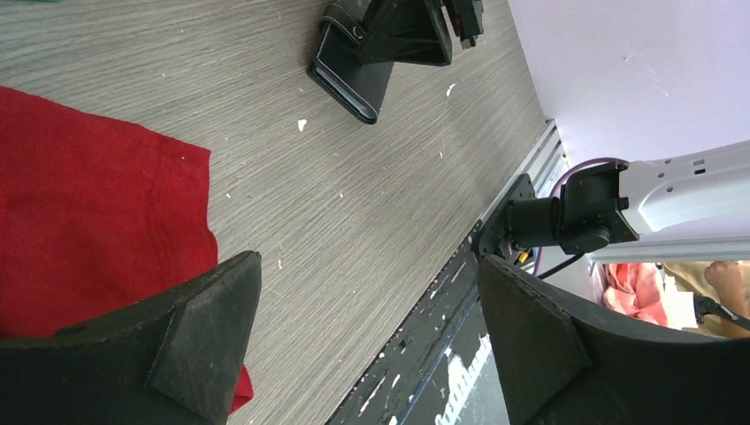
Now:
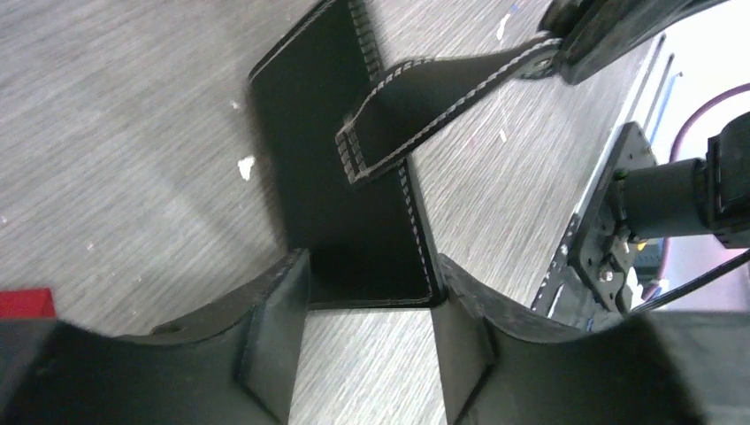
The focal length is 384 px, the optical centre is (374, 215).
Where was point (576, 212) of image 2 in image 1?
[480, 219]
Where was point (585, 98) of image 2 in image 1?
[496, 149]
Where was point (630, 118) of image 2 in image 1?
[525, 171]
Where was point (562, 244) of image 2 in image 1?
[469, 235]
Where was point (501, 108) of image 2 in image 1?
[443, 138]
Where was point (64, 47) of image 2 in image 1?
[231, 37]
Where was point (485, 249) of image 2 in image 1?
[420, 218]
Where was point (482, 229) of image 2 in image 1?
[420, 206]
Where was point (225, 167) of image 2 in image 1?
[292, 120]
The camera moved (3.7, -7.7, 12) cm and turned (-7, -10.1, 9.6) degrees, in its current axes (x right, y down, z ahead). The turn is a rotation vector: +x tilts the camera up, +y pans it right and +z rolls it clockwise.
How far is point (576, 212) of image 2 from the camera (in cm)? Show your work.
Same point in image 1: (480, 219)
Lens distortion: small
Without the rotation = (480, 219) rotated by (7, 10.1, -9.6) degrees = (554, 145)
Shift in y = 145 - 212 = -67 px
Pixels from centre = 145 - 215 = -70 px
Depth = (focal length * move down - pixels from centre * move ahead) / shift = (384 * (-7.7) - (-70) * 12) / (-67) = (-2956.8 - (-840)) / (-67) = -2116.8 / (-67) = 31.6 cm
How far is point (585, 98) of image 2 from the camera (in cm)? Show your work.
Same point in image 1: (496, 149)
Lens distortion: small
Without the rotation = (496, 149) rotated by (7, 10.1, -9.6) degrees = (563, 65)
Shift in y = 65 - 98 = -33 px
Pixels from centre = 65 - 215 = -150 px
Depth = (focal length * move down - pixels from centre * move ahead) / shift = (384 * (-7.7) - (-150) * 12) / (-33) = (-2956.8 - (-1800)) / (-33) = -1156.8 / (-33) = 35.1 cm
